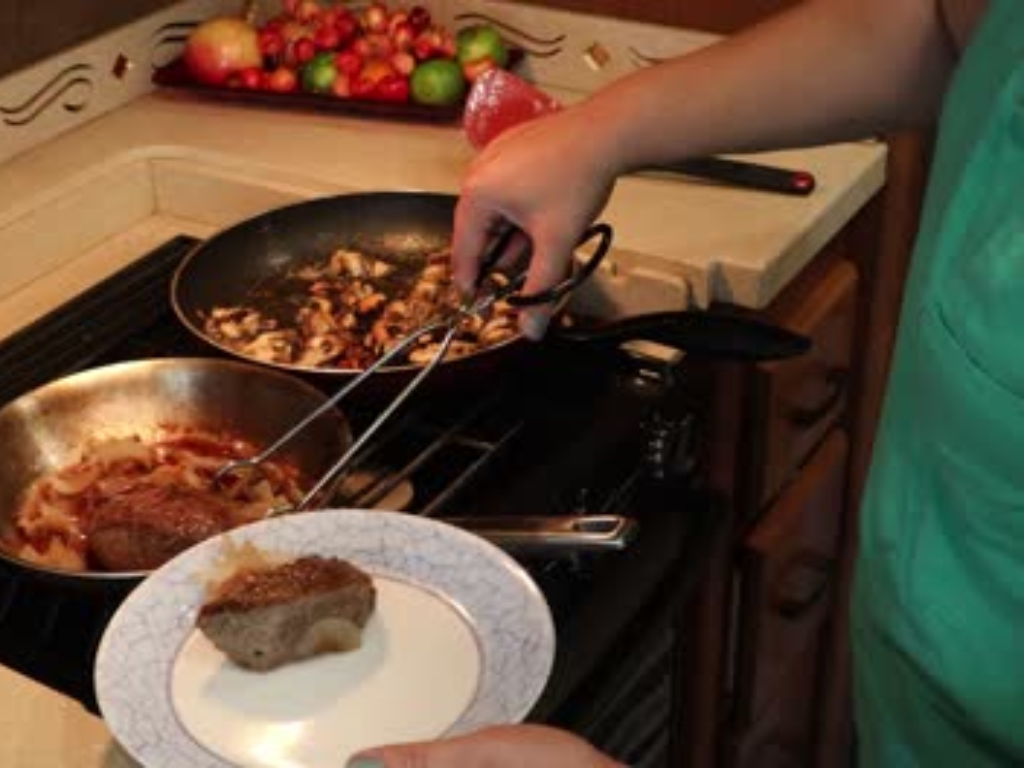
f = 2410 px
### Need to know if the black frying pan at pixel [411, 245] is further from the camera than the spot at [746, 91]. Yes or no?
yes

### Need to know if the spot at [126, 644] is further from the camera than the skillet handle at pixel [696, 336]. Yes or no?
no

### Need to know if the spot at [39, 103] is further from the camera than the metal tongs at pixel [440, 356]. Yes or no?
yes

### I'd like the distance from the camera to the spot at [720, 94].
Its depth is about 141.0 cm.

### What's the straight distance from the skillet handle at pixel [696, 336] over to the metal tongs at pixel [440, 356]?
Somewhere around 16.5 cm.

